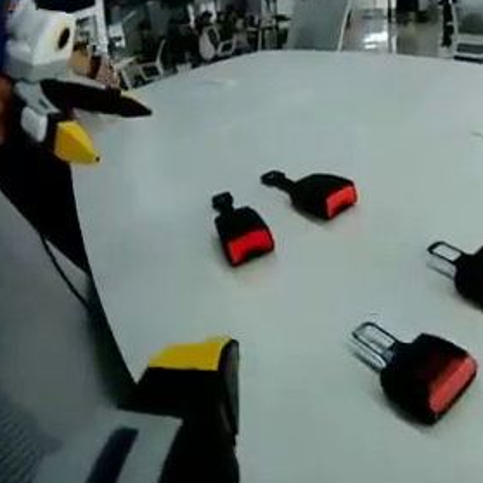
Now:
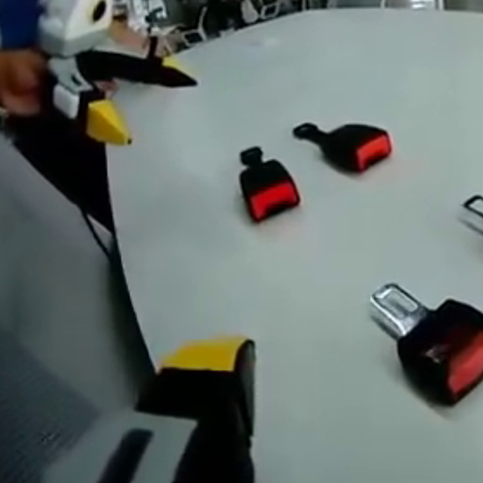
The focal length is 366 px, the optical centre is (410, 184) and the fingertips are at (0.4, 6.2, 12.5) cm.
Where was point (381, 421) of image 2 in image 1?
[369, 443]
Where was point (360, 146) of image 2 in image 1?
[329, 195]
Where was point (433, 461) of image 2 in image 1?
[420, 475]
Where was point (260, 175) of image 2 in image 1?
[235, 221]
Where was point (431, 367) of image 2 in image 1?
[414, 389]
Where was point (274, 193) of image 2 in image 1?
[250, 238]
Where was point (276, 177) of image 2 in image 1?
[250, 223]
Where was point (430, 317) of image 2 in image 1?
[406, 350]
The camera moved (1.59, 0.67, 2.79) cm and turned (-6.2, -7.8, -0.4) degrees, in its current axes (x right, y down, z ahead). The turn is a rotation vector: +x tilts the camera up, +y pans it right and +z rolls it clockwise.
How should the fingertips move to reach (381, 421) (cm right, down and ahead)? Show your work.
Same point in image 1: (369, 443)
Lens distortion: too large to triangulate
Depth by eye ~ 16.8 cm
Right of the camera ~ -1.6 cm
Down from the camera ~ 12.9 cm
From the fingertips = (right, down, depth) - fingertips = (-1.6, 12.9, 16.8) - (0.4, 6.2, 12.5) = (-2.0, 6.7, 4.3) cm
Would closing now pinch that exact spot? no
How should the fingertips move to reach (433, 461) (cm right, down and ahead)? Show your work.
Same point in image 1: (420, 475)
Lens distortion: too large to triangulate
Depth by eye ~ 14.6 cm
Right of the camera ~ 1.2 cm
Down from the camera ~ 14.1 cm
From the fingertips = (right, down, depth) - fingertips = (1.2, 14.1, 14.6) - (0.4, 6.2, 12.5) = (0.8, 7.9, 2.1) cm
Would closing now pinch that exact spot? no
